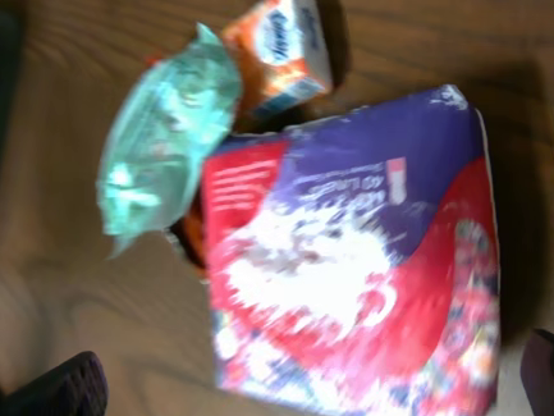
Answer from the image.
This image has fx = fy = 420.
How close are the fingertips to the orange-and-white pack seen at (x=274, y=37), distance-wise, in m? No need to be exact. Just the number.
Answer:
0.17
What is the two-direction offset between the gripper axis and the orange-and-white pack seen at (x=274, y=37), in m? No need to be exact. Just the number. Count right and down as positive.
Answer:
-0.01, -0.07
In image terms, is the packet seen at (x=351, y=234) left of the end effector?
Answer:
No.
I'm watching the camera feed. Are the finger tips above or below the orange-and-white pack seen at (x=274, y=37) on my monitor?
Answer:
Below.
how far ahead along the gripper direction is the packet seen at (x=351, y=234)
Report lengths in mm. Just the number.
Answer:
63
